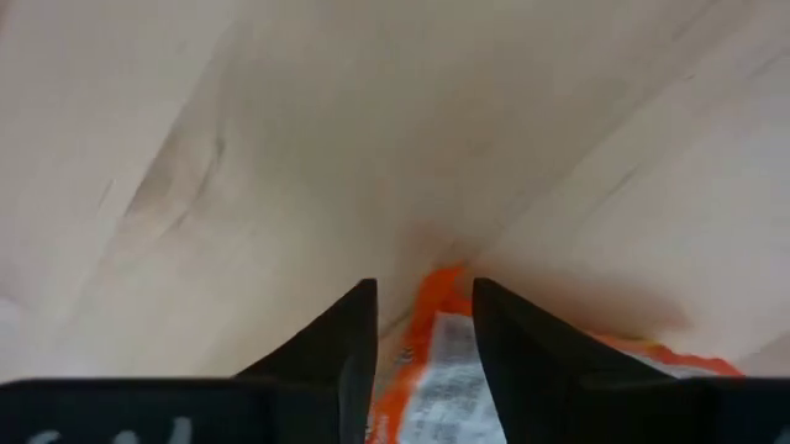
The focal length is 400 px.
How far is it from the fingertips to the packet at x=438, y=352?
roughly 2.4 centimetres
